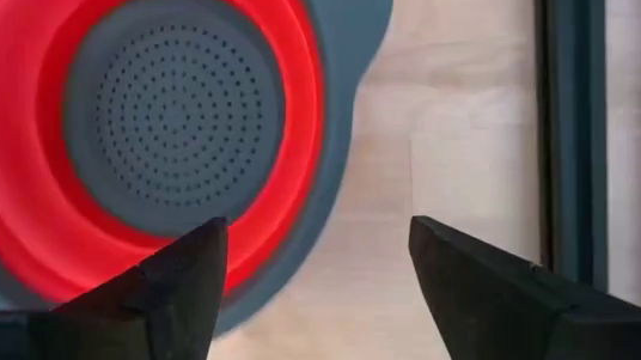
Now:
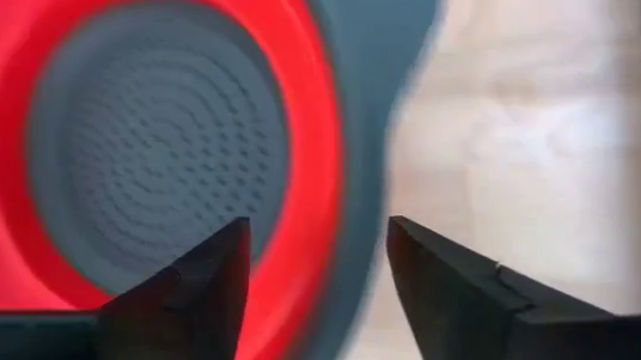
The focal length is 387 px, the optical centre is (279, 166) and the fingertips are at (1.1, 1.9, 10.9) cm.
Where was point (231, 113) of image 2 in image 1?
[232, 84]
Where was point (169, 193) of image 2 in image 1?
[181, 147]
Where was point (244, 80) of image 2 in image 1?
[244, 59]
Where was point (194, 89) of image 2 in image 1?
[207, 65]
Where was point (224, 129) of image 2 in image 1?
[226, 97]
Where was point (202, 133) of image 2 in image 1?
[211, 100]
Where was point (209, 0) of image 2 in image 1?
out of view
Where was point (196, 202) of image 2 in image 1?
[203, 155]
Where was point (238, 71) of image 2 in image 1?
[240, 52]
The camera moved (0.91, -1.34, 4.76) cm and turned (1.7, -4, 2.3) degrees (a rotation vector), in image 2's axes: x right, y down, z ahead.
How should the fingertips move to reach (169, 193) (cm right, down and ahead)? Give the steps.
In image 1: (181, 147)
Lens distortion: small
With the camera's turn undone = (181, 147) rotated by (-1.7, 4, -2.3) degrees = (209, 162)
Parallax in x = 209 - 169 = 40 px
Pixels from centre = 209 - 279 = -70 px
Depth = (focal length * move right - pixels from centre * move ahead) / parallax = (387 * 0.91 - (-70) * 4.76) / 40 = (352.17 - (-333.2)) / 40 = 685.37 / 40 = 17.1 cm
Right of the camera = (x - centre x) * depth / focal length = (169 - 279) * 17.1 / 387 = -4.9 cm
Down from the camera = (y - centre y) * depth / focal length = (193 - 166) * 17.1 / 387 = 1.2 cm
Offset = (right, down, depth) - fingertips = (-4.9, 1.2, 17.1) - (1.1, 1.9, 10.9) = (-6.0, -0.7, 6.2) cm
Between the fingers? no
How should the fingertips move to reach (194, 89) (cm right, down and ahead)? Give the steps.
In image 1: (207, 65)
Lens distortion: small
With the camera's turn undone = (207, 65) rotated by (-1.7, 4, -2.3) degrees = (231, 81)
Parallax in x = 231 - 194 = 37 px
Pixels from centre = 231 - 279 = -48 px
Depth = (focal length * move right - pixels from centre * move ahead) / parallax = (387 * 0.91 - (-48) * 4.76) / 37 = (352.17 - (-228.48)) / 37 = 580.65 / 37 = 15.7 cm
Right of the camera = (x - centre x) * depth / focal length = (194 - 279) * 15.7 / 387 = -3.4 cm
Down from the camera = (y - centre y) * depth / focal length = (89 - 166) * 15.7 / 387 = -3.1 cm
Offset = (right, down, depth) - fingertips = (-3.4, -3.1, 15.7) - (1.1, 1.9, 10.9) = (-4.5, -5.0, 4.8) cm
Between the fingers? no
